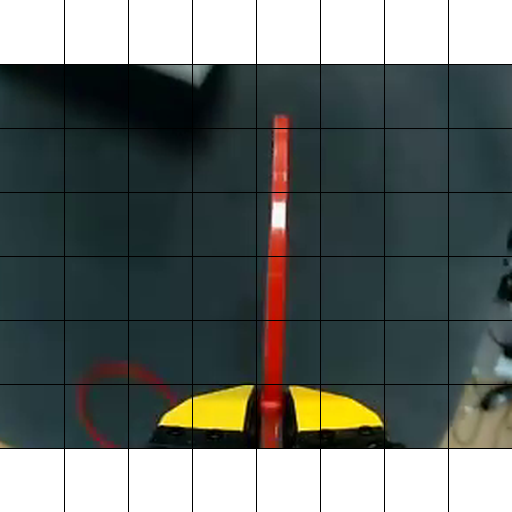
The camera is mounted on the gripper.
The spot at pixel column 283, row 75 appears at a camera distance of 33.6 cm.
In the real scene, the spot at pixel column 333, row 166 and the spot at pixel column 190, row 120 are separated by 14.3 cm, point to point.
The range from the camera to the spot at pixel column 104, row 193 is 31.0 cm.
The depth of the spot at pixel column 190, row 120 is 32.1 cm.
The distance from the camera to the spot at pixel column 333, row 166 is 34.3 cm.
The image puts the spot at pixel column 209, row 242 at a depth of 32.5 cm.
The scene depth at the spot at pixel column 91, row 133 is 30.7 cm.
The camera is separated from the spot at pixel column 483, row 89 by 37.4 cm.
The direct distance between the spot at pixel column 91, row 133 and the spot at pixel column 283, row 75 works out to 19.3 cm.
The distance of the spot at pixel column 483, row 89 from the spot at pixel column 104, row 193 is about 45.7 cm.
